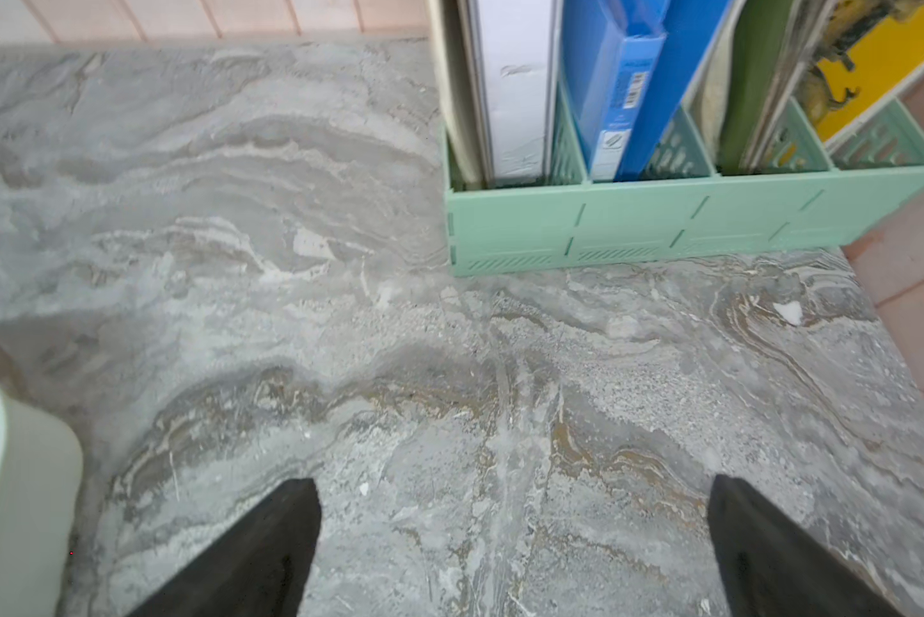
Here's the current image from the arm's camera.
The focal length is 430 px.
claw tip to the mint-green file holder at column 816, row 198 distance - 288 mm.
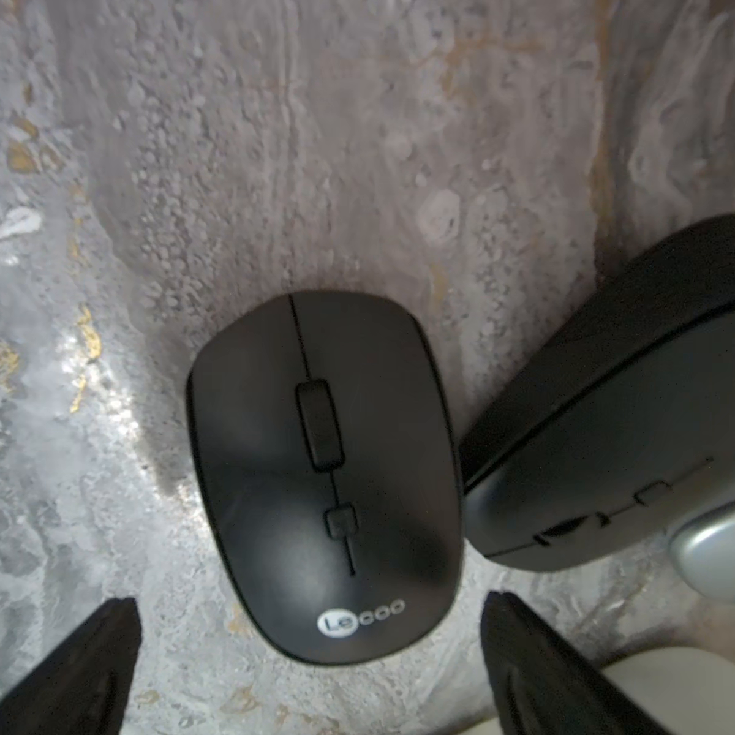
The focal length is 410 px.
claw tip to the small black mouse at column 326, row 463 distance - 36 mm.
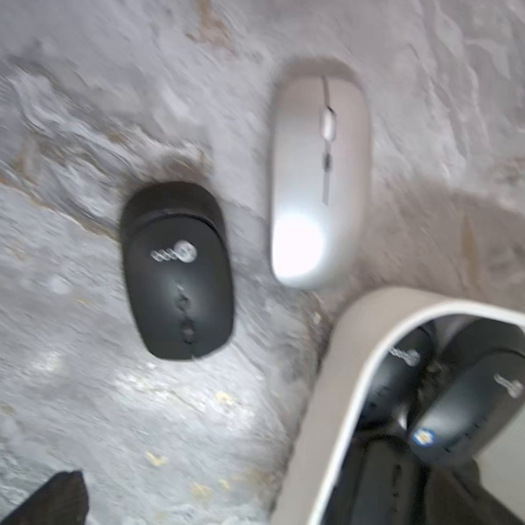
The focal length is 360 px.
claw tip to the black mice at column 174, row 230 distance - 119 mm.
